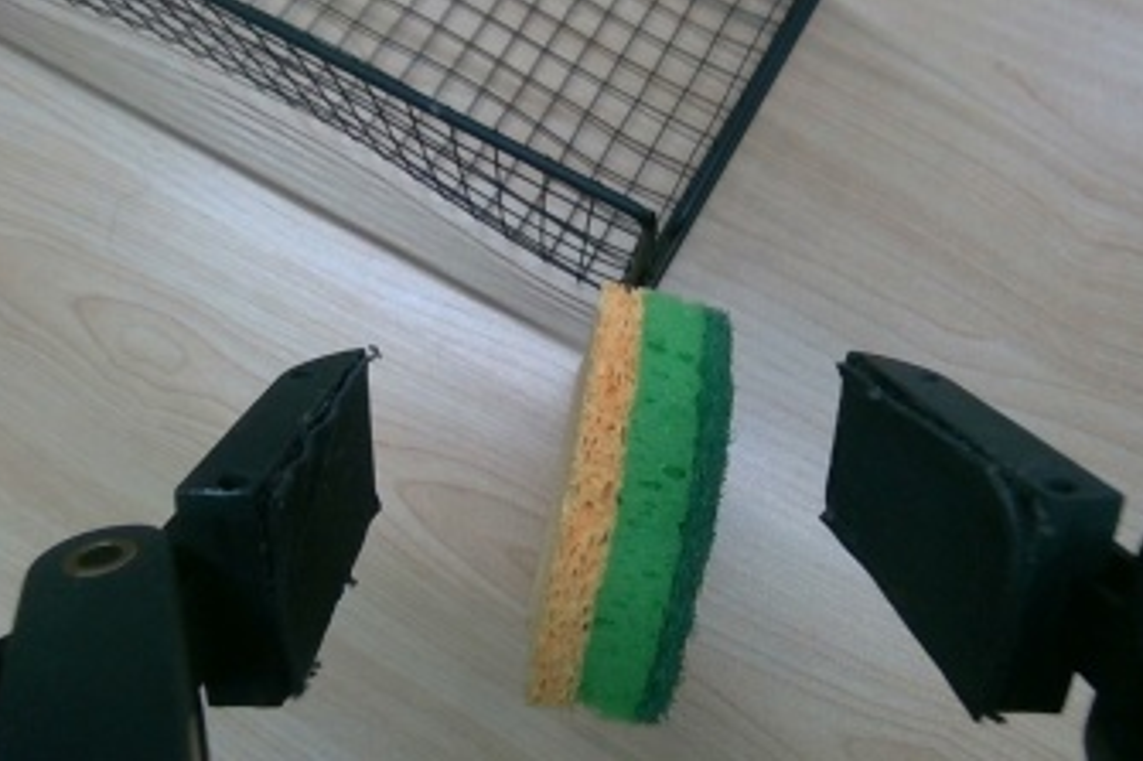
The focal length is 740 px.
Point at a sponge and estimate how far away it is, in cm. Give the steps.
Position in the image: (632, 537)
Endpoints: (595, 708), (679, 300)
Span in pixels = √((679 - 595)² + (708 - 300)²) = 417 px
Real span ≈ 7.4 cm
Depth = focal length × real span / span in pixels = 740 × 7.4 / 417 = 13.1 cm
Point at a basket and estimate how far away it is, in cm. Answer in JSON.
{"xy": [551, 69], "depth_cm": 25.9}
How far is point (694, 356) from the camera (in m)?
0.135
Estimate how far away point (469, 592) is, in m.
0.219
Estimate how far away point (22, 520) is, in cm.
22.9
